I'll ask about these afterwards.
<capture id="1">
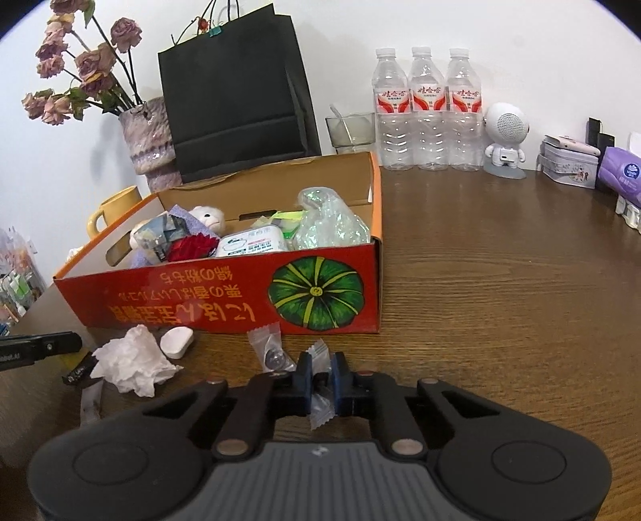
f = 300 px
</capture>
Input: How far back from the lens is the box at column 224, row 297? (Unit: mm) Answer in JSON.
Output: {"estimate_mm": 193}
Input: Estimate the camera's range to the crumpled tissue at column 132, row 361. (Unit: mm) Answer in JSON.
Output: {"estimate_mm": 175}
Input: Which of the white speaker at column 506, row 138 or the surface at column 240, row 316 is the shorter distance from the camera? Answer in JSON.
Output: {"estimate": "surface at column 240, row 316"}
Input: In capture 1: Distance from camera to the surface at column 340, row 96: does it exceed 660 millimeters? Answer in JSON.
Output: {"estimate": false}
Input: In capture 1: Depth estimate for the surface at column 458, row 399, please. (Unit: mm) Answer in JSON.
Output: {"estimate_mm": 76}
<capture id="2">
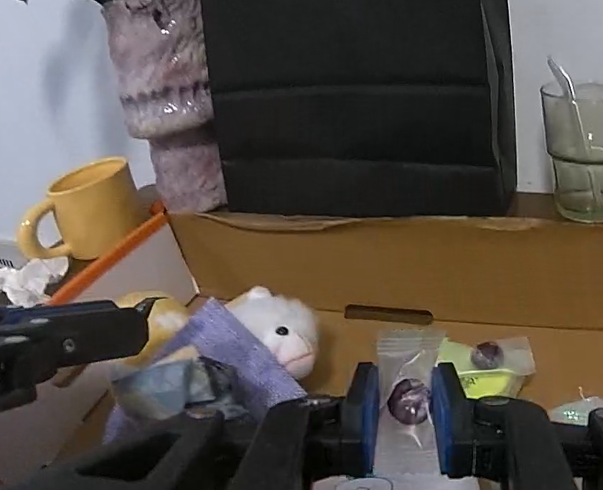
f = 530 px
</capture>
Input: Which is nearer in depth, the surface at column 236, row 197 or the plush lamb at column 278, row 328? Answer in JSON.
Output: {"estimate": "plush lamb at column 278, row 328"}
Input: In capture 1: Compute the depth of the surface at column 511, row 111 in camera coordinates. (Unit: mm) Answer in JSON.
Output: {"estimate_mm": 351}
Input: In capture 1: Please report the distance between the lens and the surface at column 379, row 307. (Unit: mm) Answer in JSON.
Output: {"estimate_mm": 183}
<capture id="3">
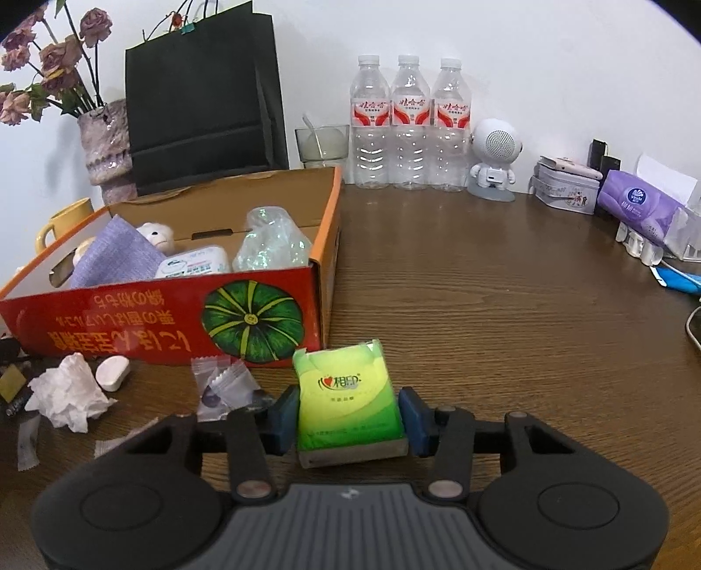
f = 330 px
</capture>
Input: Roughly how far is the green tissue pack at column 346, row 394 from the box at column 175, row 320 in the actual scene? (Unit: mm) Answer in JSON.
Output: {"estimate_mm": 114}
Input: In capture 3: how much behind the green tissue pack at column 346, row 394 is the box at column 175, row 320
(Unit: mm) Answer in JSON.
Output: {"estimate_mm": 47}
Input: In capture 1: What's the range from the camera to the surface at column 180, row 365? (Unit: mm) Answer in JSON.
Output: {"estimate_mm": 188}
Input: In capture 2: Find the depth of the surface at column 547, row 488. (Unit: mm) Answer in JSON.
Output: {"estimate_mm": 61}
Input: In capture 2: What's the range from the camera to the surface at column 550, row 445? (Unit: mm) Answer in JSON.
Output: {"estimate_mm": 73}
